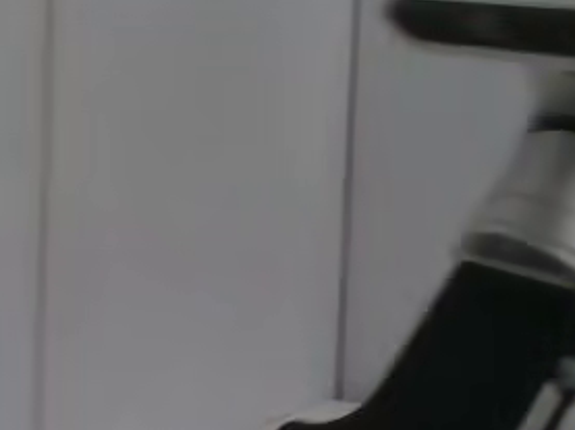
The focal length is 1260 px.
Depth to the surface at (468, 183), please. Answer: 102.8 centimetres.
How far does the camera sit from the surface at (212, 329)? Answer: About 90.8 centimetres from the camera.
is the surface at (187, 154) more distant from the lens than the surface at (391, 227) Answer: No
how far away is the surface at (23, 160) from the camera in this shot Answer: About 69.8 centimetres.
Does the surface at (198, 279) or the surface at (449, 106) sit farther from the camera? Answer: That would be the surface at (449, 106).
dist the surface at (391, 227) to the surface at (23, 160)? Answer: It's about 43.0 centimetres.
